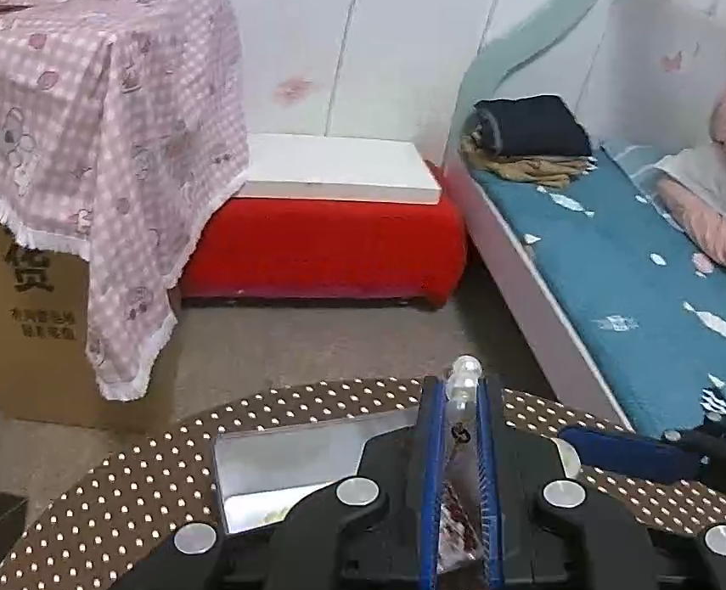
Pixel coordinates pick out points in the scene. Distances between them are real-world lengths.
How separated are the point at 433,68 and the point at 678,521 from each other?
55.63 inches

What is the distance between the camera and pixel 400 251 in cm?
140.3

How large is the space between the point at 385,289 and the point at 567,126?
698 mm

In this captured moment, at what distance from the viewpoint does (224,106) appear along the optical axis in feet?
3.873

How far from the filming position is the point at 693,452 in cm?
17.1

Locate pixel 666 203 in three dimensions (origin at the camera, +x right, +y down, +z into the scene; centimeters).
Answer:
(90.2, -27.2, 137.1)

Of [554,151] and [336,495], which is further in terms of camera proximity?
[554,151]

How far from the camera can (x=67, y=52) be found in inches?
23.44

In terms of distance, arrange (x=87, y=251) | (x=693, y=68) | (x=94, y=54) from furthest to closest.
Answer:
(x=693, y=68) > (x=87, y=251) > (x=94, y=54)

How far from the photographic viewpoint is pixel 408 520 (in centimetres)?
7.8

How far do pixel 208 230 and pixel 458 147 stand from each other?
0.774 m

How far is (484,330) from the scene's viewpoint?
5.044 feet

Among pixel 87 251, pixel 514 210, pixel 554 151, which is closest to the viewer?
pixel 87 251

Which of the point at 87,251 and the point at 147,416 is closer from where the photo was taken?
the point at 87,251

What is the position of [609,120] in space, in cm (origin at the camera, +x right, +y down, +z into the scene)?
(83.6, -60.6, 159.8)

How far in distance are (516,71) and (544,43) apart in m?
0.126

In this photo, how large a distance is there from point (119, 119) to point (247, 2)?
79.3 centimetres

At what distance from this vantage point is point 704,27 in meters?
1.379

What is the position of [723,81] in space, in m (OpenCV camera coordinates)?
(1.336, -0.808, 1.520)

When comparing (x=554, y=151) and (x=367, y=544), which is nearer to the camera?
(x=367, y=544)

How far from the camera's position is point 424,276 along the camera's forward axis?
1470 millimetres

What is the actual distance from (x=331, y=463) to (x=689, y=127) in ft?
6.513

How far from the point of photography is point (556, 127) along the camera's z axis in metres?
1.348
